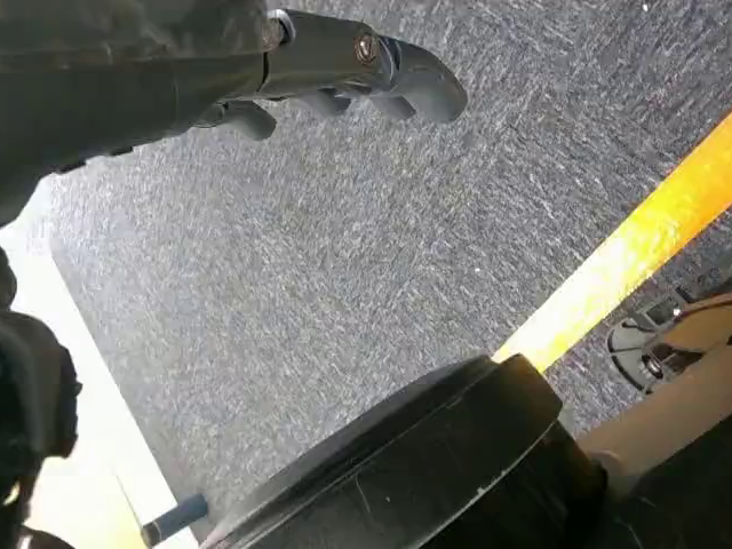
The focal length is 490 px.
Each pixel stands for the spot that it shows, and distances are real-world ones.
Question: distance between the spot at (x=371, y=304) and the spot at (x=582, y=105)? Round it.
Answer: 42cm

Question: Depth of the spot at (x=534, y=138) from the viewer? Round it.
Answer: 60cm

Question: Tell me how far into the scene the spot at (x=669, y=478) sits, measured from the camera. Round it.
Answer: 10cm

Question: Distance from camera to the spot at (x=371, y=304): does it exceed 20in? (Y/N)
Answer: Y

